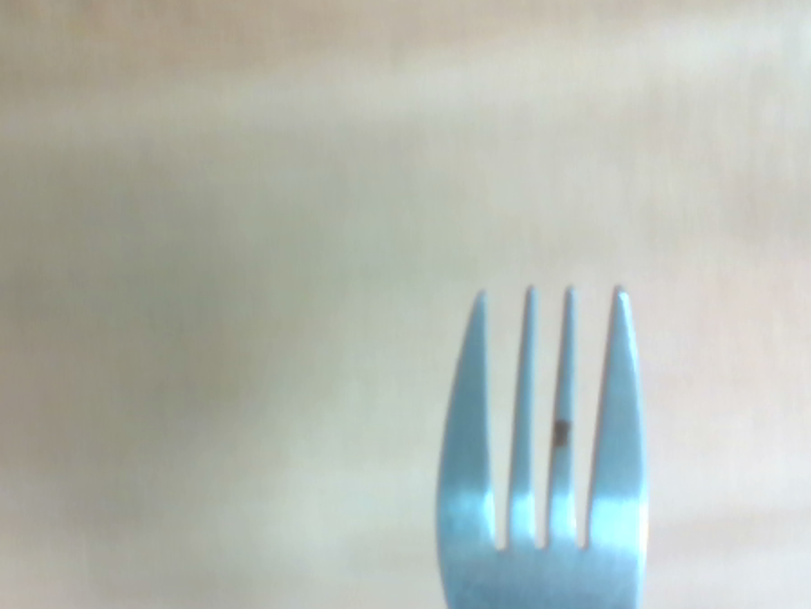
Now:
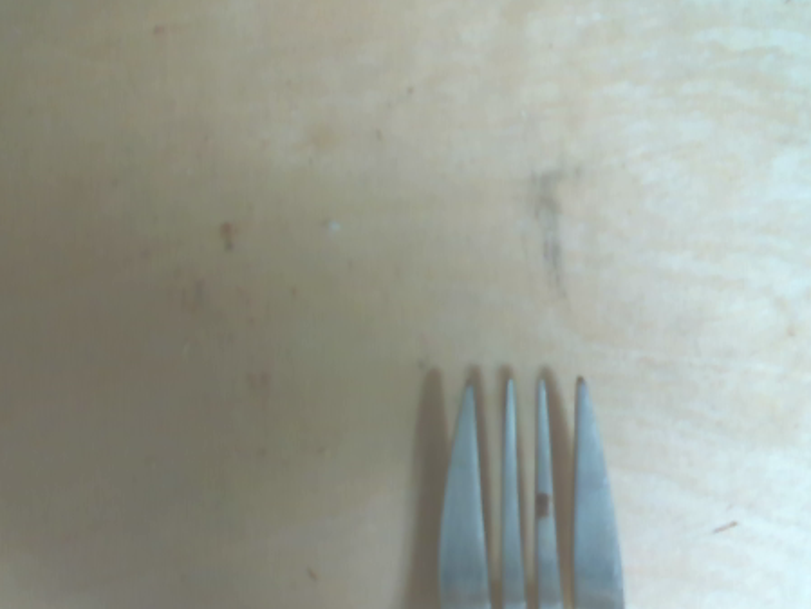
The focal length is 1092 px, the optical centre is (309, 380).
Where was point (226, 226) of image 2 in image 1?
out of view
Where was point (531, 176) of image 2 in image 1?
out of view
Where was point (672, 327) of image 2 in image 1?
out of view
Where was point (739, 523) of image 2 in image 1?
out of view
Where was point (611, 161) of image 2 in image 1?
out of view
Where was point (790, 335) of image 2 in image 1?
out of view
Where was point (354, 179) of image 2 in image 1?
out of view
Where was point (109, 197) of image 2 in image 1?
out of view
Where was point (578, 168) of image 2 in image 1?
out of view
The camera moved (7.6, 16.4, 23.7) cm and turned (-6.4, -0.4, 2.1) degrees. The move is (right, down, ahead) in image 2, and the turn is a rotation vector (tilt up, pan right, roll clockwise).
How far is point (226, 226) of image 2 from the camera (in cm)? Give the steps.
Match in image 1: out of view, so can't triangulate
Estimated depth ≈ 17.4 cm
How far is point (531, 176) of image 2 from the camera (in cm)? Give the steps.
Match in image 1: out of view, so can't triangulate
Estimated depth ≈ 17.2 cm
